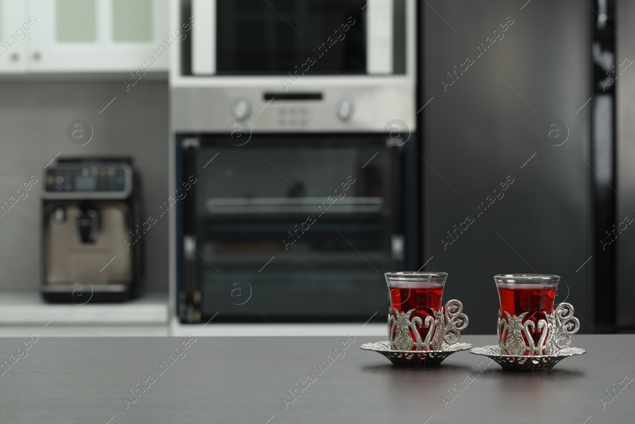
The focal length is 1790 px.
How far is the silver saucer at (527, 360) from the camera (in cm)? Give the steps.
Edge pixels: (469, 351), (585, 353)
Real span: about 15.5 cm
Apparent span = sqrt((585 - 469)^2 + (353 - 351)^2) = 116 px
Depth = focal length * real span / apparent span = 1790 * 15.5 / 116 = 239.2 cm
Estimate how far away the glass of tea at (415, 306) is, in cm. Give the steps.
Edge pixels: (415, 271), (415, 350)
Real span: about 10.9 cm
Apparent span = 350 - 271 = 79 px
Depth = focal length * real span / apparent span = 1790 * 10.9 / 79 = 247.0 cm
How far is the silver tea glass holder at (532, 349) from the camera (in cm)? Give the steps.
Edge pixels: (469, 350), (570, 337)
Real span: about 13.8 cm
Apparent span = sqrt((570 - 469)^2 + (350 - 337)^2) = 102 px
Depth = focal length * real span / apparent span = 1790 * 13.8 / 102 = 242.2 cm
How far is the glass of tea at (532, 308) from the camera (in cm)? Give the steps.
Edge pixels: (526, 274), (526, 347)
Real span: about 10.0 cm
Apparent span = 347 - 274 = 73 px
Depth = focal length * real span / apparent span = 1790 * 10.0 / 73 = 245.2 cm
